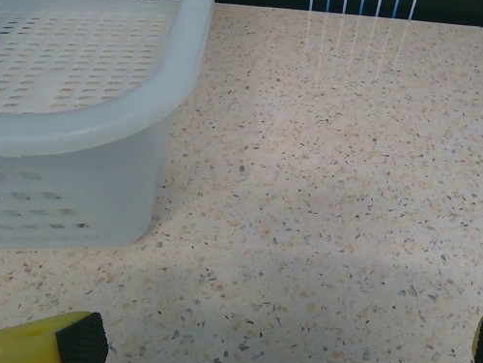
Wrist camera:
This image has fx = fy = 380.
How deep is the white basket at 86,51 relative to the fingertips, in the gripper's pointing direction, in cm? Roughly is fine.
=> About 27 cm along the axis.
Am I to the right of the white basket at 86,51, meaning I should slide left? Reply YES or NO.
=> YES.
